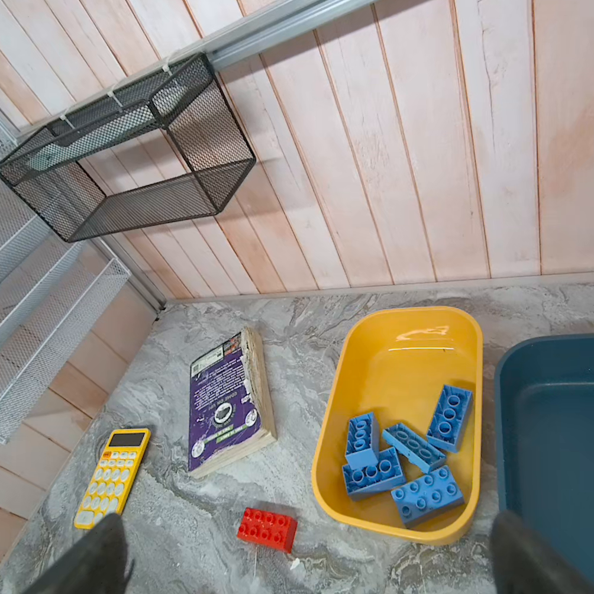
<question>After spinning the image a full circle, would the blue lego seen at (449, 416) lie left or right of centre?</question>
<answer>right</answer>
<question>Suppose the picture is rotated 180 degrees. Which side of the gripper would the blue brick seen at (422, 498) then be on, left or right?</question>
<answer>left</answer>
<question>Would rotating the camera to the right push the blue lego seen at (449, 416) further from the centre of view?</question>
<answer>no</answer>
